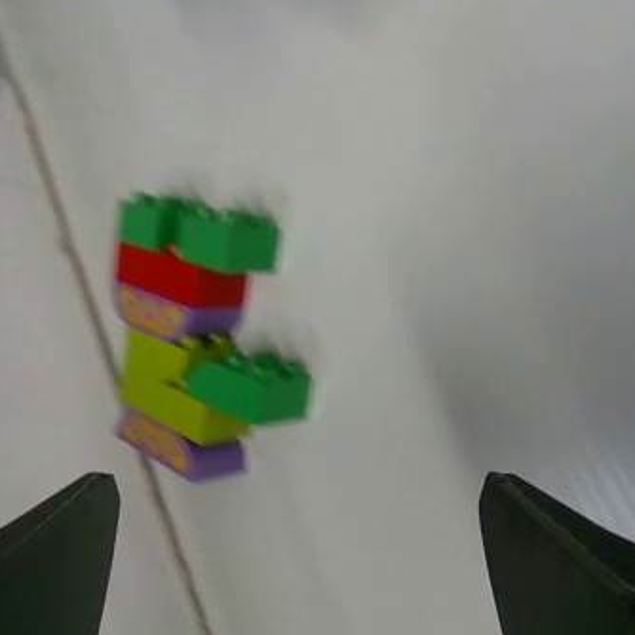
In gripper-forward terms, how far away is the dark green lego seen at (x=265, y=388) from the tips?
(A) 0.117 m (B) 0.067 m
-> A
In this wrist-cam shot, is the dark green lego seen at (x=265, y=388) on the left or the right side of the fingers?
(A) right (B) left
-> B
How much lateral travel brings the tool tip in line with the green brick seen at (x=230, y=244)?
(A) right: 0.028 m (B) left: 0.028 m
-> B
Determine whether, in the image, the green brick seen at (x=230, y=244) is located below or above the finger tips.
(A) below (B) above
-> B
